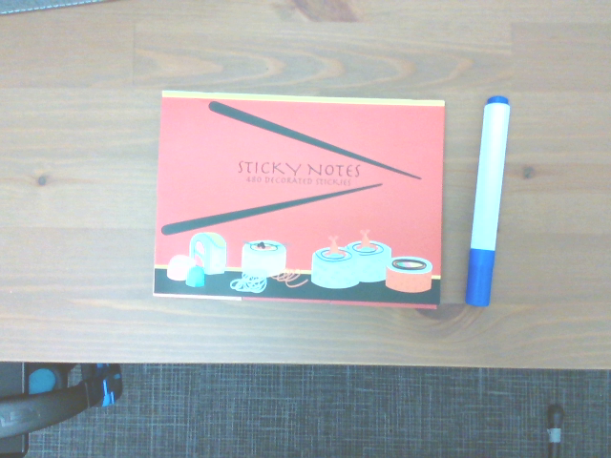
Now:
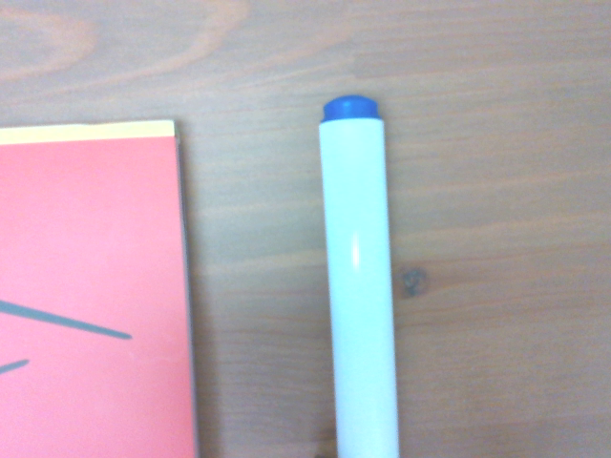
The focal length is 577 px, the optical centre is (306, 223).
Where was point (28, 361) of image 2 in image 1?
[382, 184]
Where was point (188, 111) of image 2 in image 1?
[445, 98]
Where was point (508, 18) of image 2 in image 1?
[573, 74]
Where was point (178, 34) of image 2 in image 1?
[445, 70]
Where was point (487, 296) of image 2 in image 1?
[557, 181]
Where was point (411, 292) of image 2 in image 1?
[527, 176]
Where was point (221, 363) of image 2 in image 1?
[448, 197]
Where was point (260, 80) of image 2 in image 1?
[474, 89]
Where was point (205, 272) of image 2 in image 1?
[445, 161]
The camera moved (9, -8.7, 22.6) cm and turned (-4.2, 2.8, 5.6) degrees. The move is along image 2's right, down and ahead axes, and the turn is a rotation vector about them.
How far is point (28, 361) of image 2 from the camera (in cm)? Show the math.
Match in image 1: (382, 184)
Lens distortion: small
Without the rotation = (382, 184) rotated by (4.2, -2.8, -5.6) degrees = (348, 136)
Shift in x = 348 - 28 = 320 px
Pixels from centre = 348 - 306 = 42 px
Depth = (focal length * move right - pixels from centre * move ahead) / shift = (577 * 9 - 42 * 22.6) / 320 = (5193 - 949.2) / 320 = 4243.8 / 320 = 13.3 cm
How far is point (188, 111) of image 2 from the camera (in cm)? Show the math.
Match in image 1: (445, 98)
Lens distortion: small
Without the rotation = (445, 98) rotated by (4.2, -2.8, -5.6) degrees = (403, 43)
Shift in x = 403 - 188 = 215 px
Pixels from centre = 403 - 306 = 97 px
Depth = (focal length * move right - pixels from centre * move ahead) / shift = (577 * 9 - 97 * 22.6) / 215 = (5193 - 2192.2) / 215 = 3000.8 / 215 = 14.0 cm
